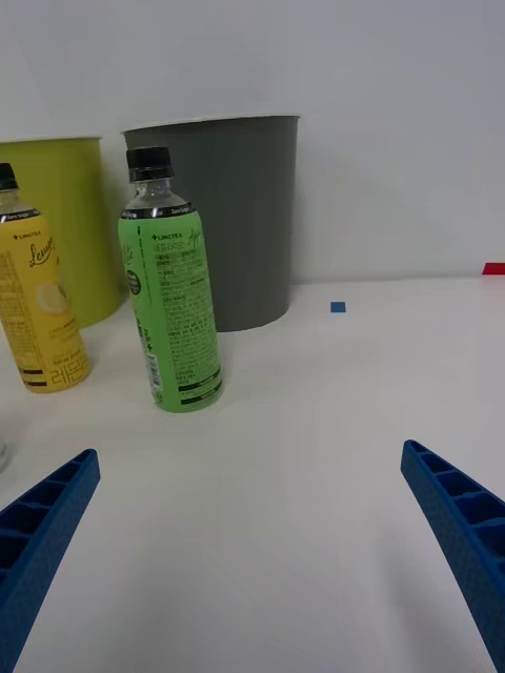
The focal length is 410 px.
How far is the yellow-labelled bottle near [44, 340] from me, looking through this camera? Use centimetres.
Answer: 37.7 cm
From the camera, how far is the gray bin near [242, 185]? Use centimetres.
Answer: 42.1 cm
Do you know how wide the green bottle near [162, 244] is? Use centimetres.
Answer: 6.1 cm
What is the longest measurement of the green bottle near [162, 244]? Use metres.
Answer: 0.205 m
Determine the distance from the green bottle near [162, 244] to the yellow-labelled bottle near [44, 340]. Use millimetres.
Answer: 168 mm
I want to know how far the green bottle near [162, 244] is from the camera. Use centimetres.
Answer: 29.1 cm
